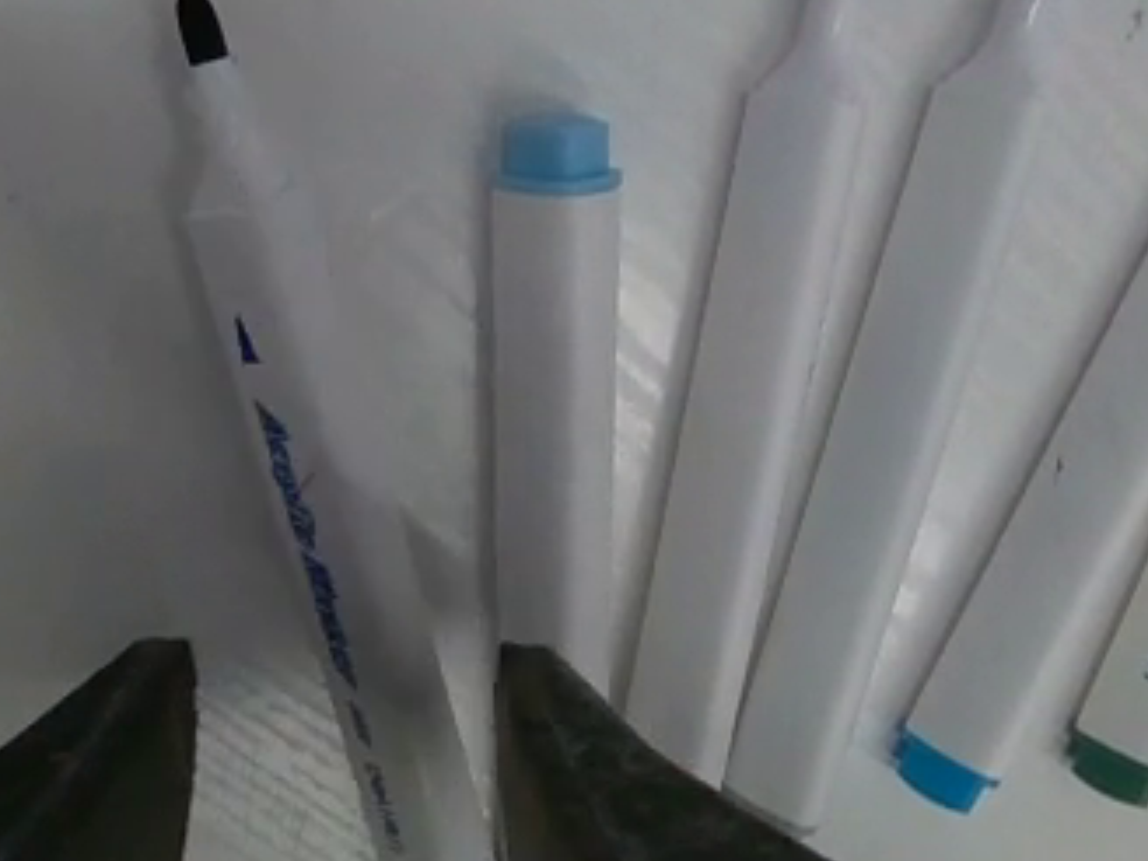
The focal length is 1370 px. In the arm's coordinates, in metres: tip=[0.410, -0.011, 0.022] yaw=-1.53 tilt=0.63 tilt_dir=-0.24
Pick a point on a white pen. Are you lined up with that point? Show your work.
White pen: pixel (299, 467)
Spot straight below the gripper: (340, 666)
Error right in the picture ≈ -0.004 m
Error up in the picture ≈ 0.022 m
Picture right, in the arm's axes = (cos(yaw), sin(yaw)) = (cos(-1.53), sin(-1.53)) = (0.041, -0.999)
Picture up, in the arm's axes = (-sin(yaw), cos(yaw)) = (0.999, 0.041)
Move = error right × picture right + error up × picture up = -0.004 × (0.041, -0.999) + 0.022 × (0.999, 0.041) = (0.022, 0.005) m
Target = tip + move = (0.410, -0.011) + (0.022, 0.005) = (0.432, -0.006) m
Length of the move = √(0.022² + 0.005²) = 0.023 m
Lined up (within 0.02 m)? 0.023 ≥ 0.02, so no
